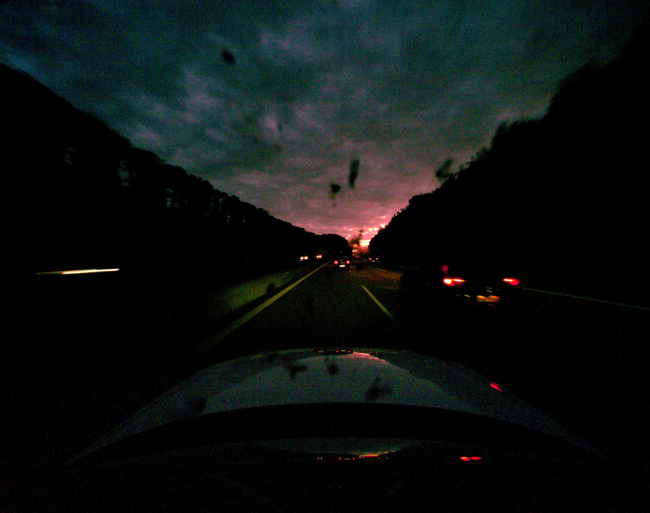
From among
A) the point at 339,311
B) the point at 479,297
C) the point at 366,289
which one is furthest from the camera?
the point at 366,289

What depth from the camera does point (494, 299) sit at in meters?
4.15

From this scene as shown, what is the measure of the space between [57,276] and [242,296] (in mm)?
22820

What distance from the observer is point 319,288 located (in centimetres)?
1143

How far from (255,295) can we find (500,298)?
23.7 ft

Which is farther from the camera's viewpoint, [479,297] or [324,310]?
[324,310]

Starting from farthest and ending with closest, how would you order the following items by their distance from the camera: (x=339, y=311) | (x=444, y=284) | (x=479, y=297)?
1. (x=339, y=311)
2. (x=444, y=284)
3. (x=479, y=297)

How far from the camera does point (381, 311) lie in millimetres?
6572

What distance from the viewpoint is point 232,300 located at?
6982 millimetres

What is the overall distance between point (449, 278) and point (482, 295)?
1.11 meters

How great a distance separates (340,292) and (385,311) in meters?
3.62

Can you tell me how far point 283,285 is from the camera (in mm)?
12441

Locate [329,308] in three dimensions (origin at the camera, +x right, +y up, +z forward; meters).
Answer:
(-0.01, -1.53, 7.02)

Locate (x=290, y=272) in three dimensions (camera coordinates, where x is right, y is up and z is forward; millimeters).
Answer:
(-2631, -1151, 16141)

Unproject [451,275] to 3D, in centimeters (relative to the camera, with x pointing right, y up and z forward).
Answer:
(270, -46, 542)

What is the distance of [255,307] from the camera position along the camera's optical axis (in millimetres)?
7181

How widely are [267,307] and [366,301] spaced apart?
123 inches

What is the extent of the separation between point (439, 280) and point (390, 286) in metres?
6.53

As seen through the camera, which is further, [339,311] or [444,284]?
[339,311]

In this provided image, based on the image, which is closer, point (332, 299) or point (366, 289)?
point (332, 299)

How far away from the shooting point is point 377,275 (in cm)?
1799

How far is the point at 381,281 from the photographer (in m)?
14.3

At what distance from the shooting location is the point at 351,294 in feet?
31.6
